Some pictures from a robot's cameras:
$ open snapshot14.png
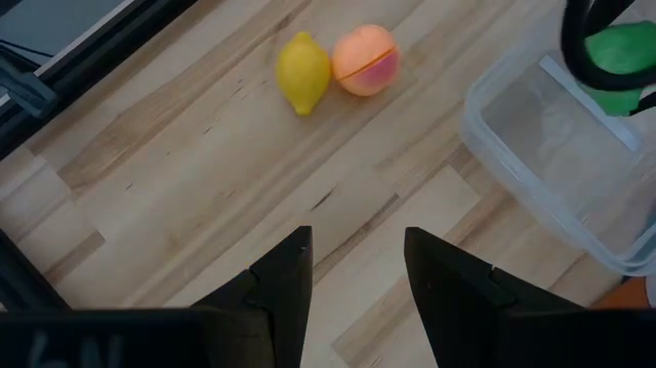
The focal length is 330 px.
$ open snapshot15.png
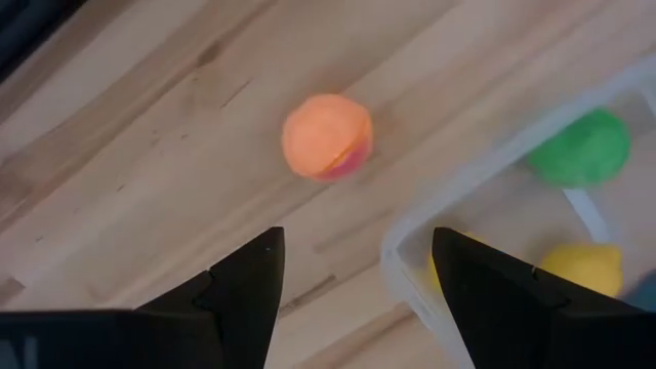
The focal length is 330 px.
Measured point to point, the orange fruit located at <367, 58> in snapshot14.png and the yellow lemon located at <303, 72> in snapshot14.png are 4.8 cm apart.
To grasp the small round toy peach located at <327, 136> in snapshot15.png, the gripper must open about 5.4 cm.
